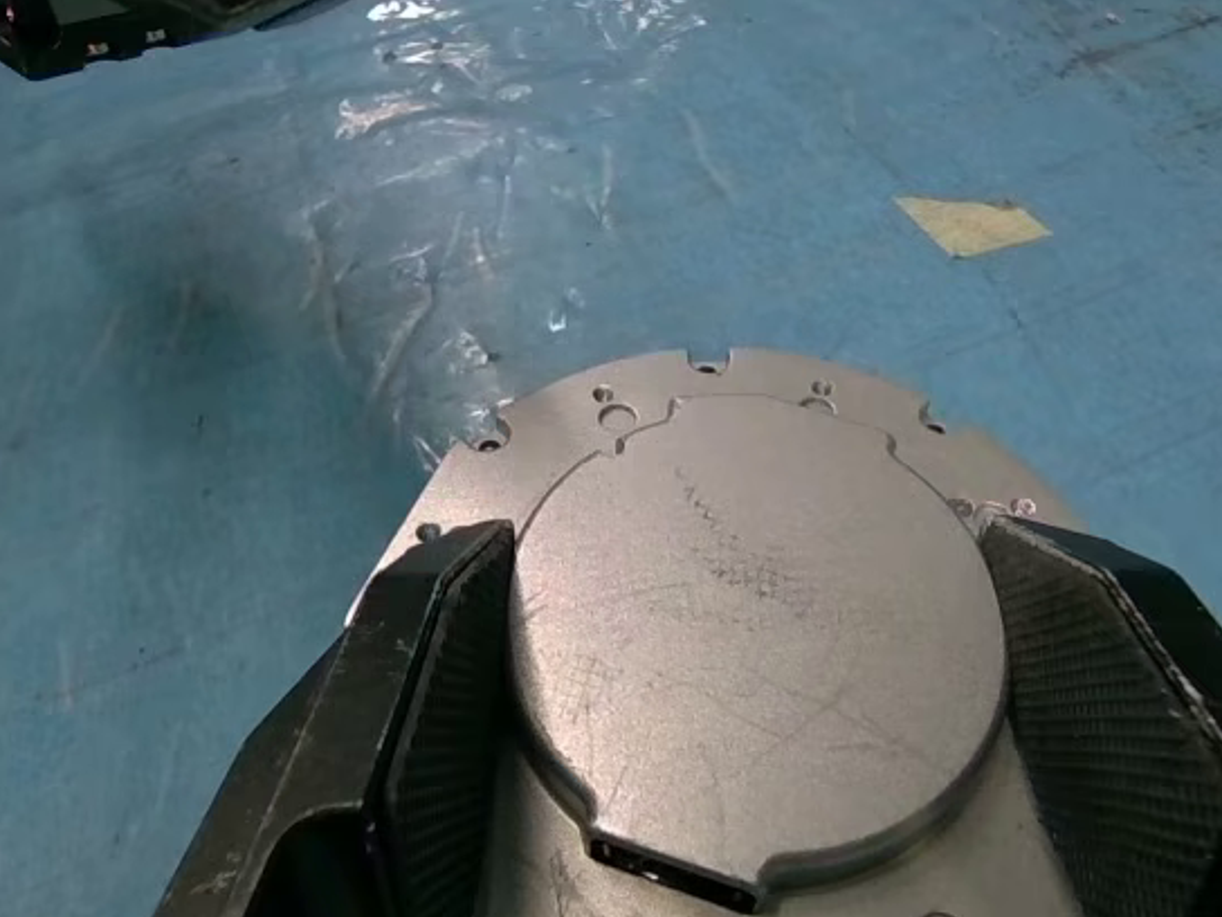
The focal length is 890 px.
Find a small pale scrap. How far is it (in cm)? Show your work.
Position in the image: (969, 228)
Edges: (920, 226), (1045, 236)
Apparent size = √((1045 − 920)² + (236 − 226)²) = 125 px
True size ≈ 2.8 cm
Depth = focal length × true size / apparent size = 890 × 2.8 / 125 = 19.9 cm
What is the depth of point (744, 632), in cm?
9.2
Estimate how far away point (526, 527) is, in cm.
10.2
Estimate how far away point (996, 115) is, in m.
0.236
